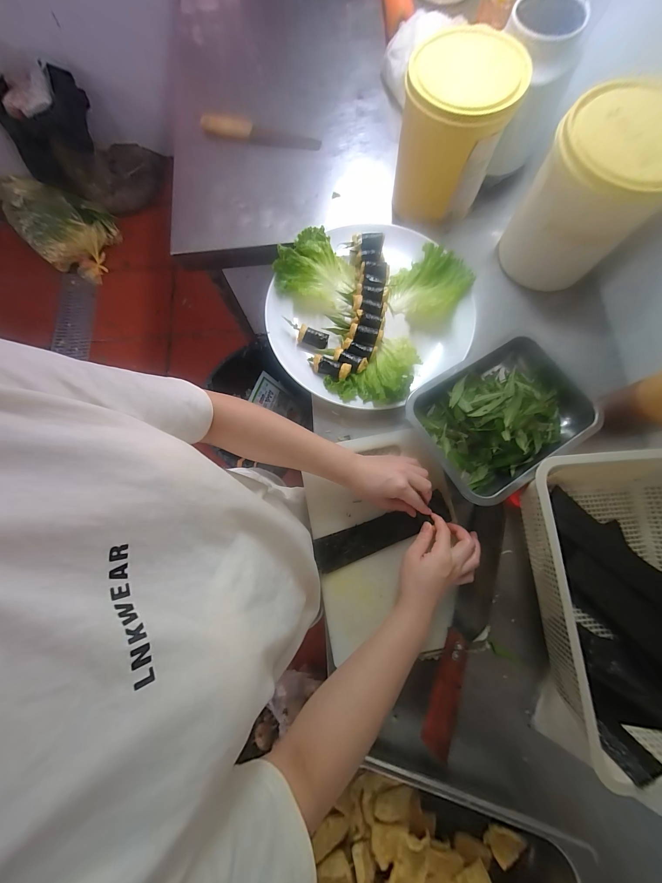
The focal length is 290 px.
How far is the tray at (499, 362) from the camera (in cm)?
44.2
